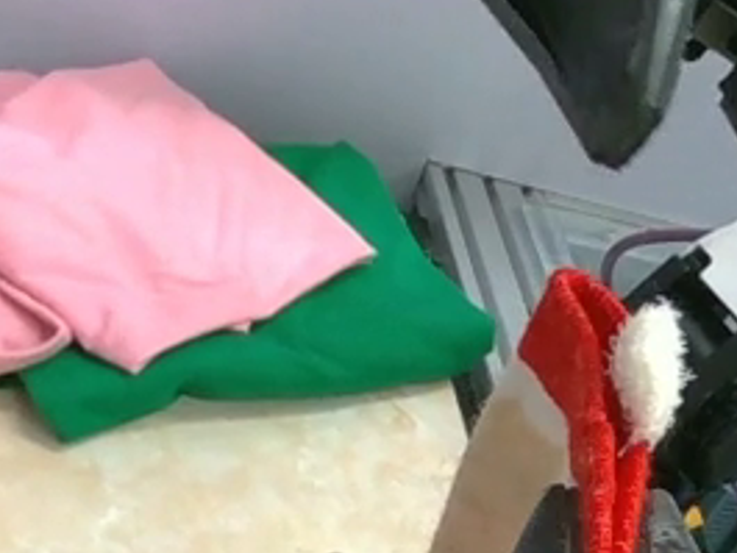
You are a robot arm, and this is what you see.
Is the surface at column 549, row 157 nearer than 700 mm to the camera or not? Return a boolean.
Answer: false
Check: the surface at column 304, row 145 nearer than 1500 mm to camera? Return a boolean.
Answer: true
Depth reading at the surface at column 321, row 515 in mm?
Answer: about 563 mm
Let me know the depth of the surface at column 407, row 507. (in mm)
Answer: about 584 mm
